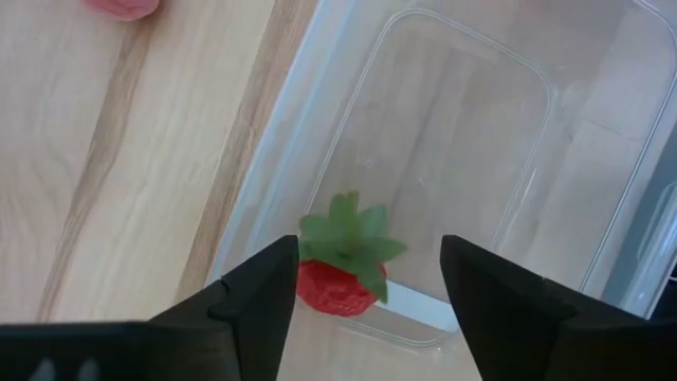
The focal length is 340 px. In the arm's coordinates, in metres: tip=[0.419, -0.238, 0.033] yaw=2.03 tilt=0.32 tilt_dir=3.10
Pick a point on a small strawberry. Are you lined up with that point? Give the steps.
Small strawberry: pixel (346, 248)
Going straight down, the gripper lands at: (355, 235)
Gap right in the picture ~ -0.004 m
Gap up in the picture ~ -0.004 m
Picture right, in the arm's axes = (cos(yaw), sin(yaw)) = (cos(2.03), sin(2.03)) = (-0.443, 0.896)
Picture up, in the arm's axes = (-sin(yaw), cos(yaw)) = (-0.896, -0.443)
Move = gap right * picture right + gap up * picture up = -0.004 * (-0.443, 0.896) + (-0.004) * (-0.896, -0.443) = (0.005, -0.002) m
Target = tip + move = (0.419, -0.238) + (0.005, -0.002) = (0.424, -0.240) m
Length of the move = sqrt(0.005**2 + (-0.002)**2) = 0.005 m
Lined up (within 0.02 m)? 0.005 < 0.02, so yes
